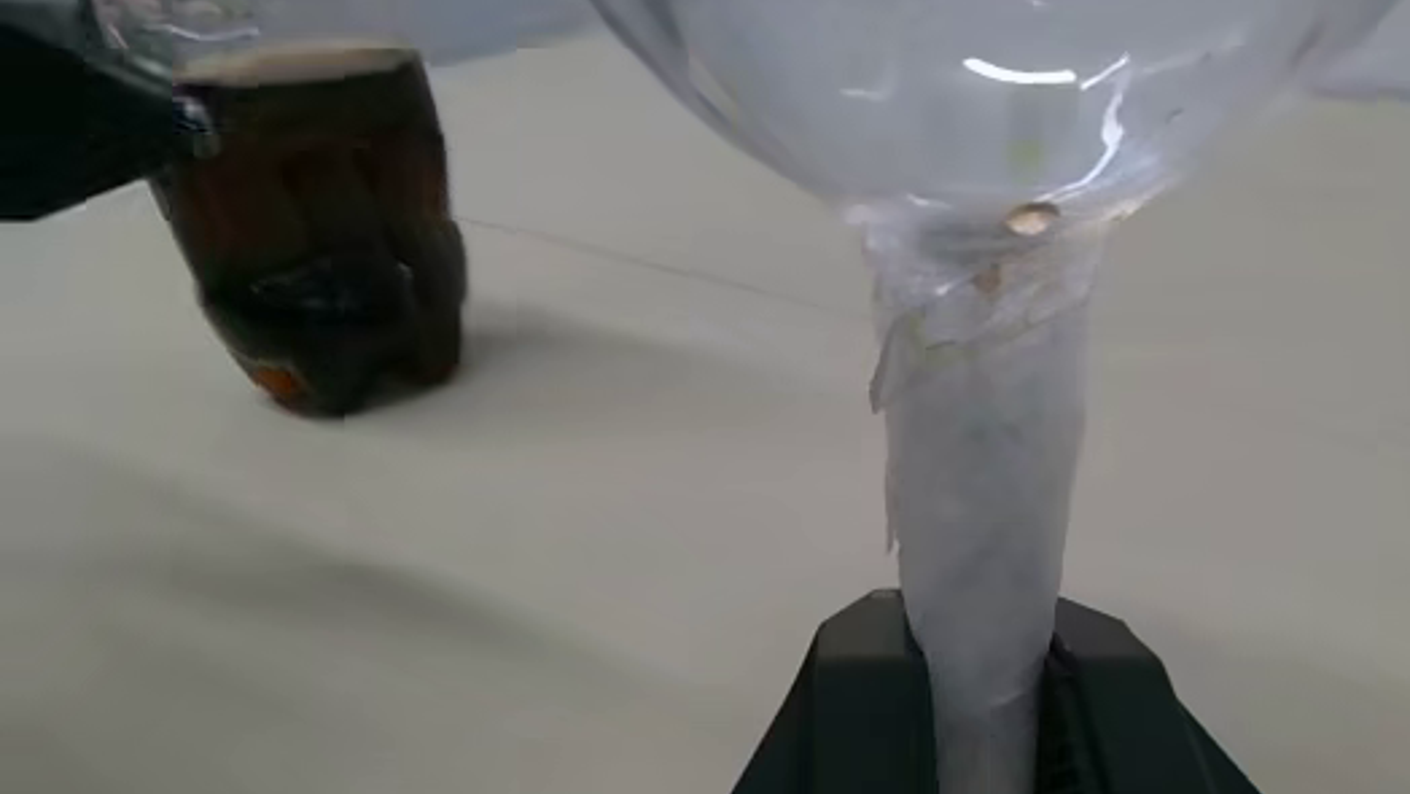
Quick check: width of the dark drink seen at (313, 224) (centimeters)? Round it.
7 centimeters.
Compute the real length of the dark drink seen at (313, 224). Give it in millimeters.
94 millimeters.
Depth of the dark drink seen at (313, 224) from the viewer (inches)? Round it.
11 inches.
